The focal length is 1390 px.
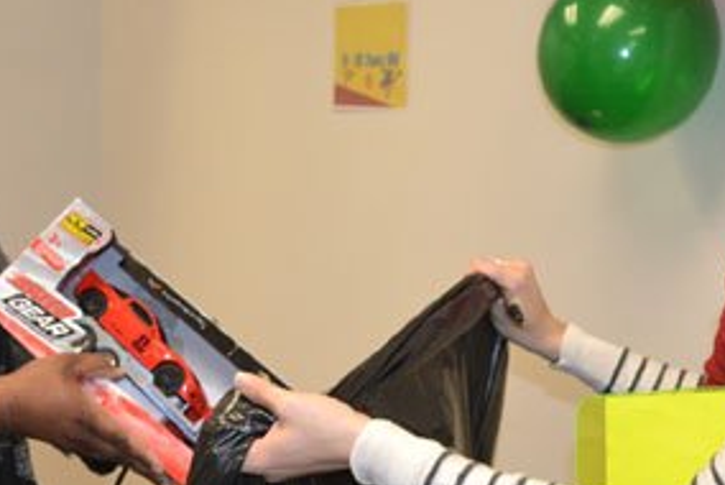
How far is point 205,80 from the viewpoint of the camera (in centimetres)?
350

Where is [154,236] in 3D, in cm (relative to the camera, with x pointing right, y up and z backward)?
(-57, 2, -379)

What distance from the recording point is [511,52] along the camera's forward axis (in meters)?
2.55

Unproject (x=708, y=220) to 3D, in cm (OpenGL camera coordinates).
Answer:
(55, 3, -223)

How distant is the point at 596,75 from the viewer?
77.7 inches

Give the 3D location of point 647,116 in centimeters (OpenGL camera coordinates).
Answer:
(41, 18, -202)

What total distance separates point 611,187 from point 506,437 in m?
0.54

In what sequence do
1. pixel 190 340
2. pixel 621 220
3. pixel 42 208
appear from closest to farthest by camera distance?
pixel 190 340 < pixel 621 220 < pixel 42 208

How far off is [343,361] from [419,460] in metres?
1.88

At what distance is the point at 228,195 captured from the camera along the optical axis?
3420 mm

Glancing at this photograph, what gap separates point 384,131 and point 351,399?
1.58m

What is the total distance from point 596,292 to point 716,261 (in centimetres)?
25

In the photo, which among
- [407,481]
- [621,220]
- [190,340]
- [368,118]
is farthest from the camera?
[368,118]

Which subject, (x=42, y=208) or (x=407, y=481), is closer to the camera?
(x=407, y=481)

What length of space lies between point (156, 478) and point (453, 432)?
320 millimetres

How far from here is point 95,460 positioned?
1.56 metres

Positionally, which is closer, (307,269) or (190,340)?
(190,340)

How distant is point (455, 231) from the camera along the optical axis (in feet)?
8.82

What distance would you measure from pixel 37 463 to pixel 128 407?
2.55 m

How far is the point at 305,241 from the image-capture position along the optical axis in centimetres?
314

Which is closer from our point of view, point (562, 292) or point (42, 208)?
point (562, 292)

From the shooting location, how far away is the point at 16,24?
3900 millimetres

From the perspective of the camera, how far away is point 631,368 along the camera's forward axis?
64.7 inches
